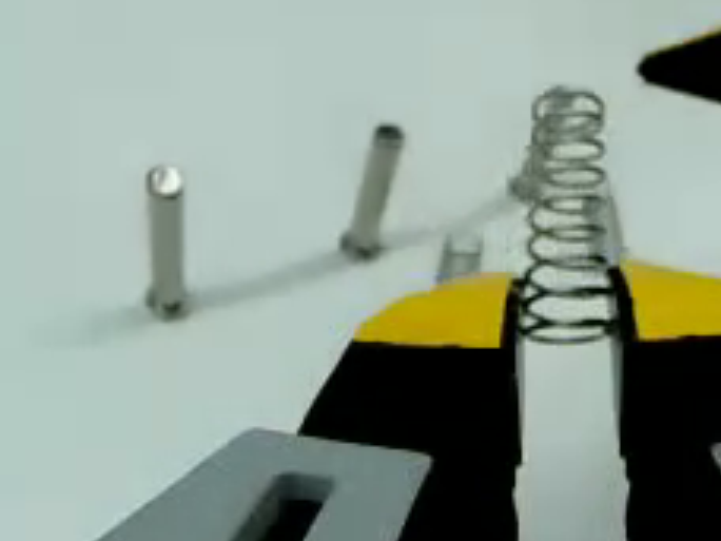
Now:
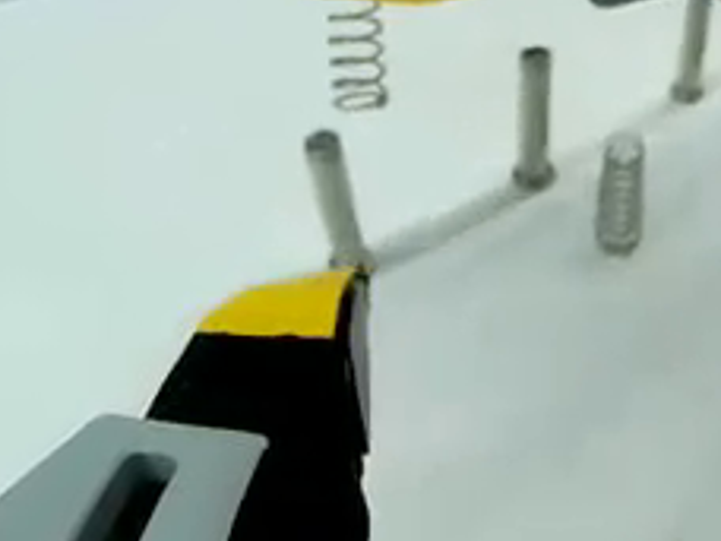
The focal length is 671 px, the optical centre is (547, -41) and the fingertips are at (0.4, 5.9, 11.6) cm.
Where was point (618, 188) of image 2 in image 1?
[454, 275]
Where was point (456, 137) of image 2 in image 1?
[293, 197]
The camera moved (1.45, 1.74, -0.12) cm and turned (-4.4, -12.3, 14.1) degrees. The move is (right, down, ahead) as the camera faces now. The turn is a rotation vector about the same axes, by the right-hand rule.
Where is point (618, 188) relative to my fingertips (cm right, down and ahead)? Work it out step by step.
Same point in image 1: (454, 275)
Lens distortion: too large to triangulate
Depth: about 23.8 cm
Right of the camera: about 2.6 cm
Down from the camera: about 8.5 cm
From the fingertips = (right, down, depth) - fingertips = (2.6, 8.5, 23.8) - (0.4, 5.9, 11.6) = (2.2, 2.6, 12.2) cm
Would closing now pinch that exact spot? no
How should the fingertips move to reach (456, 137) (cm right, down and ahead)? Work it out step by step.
Same point in image 1: (293, 197)
Lens distortion: too large to triangulate
Depth: about 27.8 cm
Right of the camera: about -3.9 cm
Down from the camera: about 7.6 cm
From the fingertips = (right, down, depth) - fingertips = (-3.9, 7.6, 27.8) - (0.4, 5.9, 11.6) = (-4.3, 1.7, 16.2) cm
Would closing now pinch that exact spot? no
